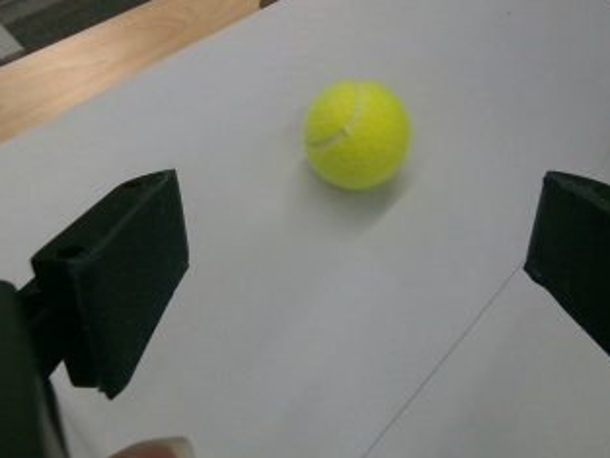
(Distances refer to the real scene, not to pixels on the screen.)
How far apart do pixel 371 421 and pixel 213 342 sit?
9.2cm

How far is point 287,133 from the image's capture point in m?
0.304

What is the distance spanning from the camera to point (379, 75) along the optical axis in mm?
339

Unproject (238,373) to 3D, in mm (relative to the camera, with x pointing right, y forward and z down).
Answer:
(-34, 220, 75)

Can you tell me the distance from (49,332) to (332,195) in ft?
0.722

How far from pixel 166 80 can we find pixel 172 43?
0.078 m

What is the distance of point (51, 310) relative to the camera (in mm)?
70

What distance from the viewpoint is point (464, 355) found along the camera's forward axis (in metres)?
0.229

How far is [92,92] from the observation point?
1.145ft

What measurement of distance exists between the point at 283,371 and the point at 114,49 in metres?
0.317

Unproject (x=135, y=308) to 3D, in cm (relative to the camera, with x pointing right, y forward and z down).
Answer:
(-3.2, 8.1, 1.5)

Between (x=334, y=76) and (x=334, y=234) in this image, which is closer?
(x=334, y=234)

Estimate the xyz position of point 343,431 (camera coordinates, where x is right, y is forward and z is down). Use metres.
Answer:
(0.020, 0.208, 0.101)

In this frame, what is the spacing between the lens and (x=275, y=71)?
0.336 meters

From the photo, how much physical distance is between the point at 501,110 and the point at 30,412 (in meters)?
0.355

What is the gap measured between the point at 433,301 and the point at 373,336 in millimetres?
43

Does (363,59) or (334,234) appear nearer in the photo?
(334,234)

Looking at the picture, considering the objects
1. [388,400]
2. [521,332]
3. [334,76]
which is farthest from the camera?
[334,76]

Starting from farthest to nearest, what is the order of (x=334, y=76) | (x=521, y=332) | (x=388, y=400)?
1. (x=334, y=76)
2. (x=521, y=332)
3. (x=388, y=400)

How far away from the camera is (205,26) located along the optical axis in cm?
39.7

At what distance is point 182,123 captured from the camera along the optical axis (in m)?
0.306

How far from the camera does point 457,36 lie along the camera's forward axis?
37.1 cm

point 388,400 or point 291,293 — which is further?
point 291,293
